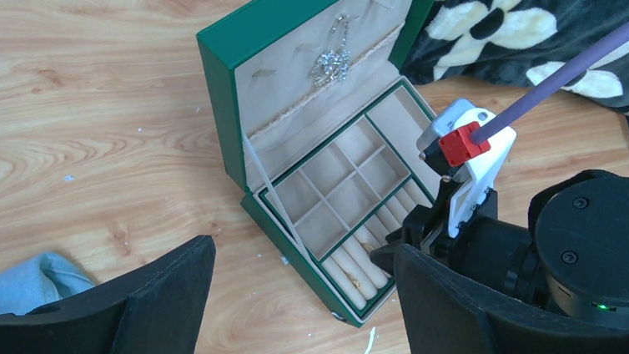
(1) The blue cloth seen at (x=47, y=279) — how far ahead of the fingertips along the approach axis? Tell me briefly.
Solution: Approx. 6 centimeters.
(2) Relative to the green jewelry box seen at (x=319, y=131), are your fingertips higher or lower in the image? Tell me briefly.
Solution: The fingertips are lower in the image.
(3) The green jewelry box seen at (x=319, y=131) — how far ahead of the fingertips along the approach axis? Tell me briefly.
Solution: Approx. 21 centimeters.
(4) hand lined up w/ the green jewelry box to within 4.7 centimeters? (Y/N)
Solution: N
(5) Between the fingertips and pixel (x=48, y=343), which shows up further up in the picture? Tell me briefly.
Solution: In the picture, the fingertips appear further up.
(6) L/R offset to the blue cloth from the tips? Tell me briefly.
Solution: Best guess: 22 centimeters left.
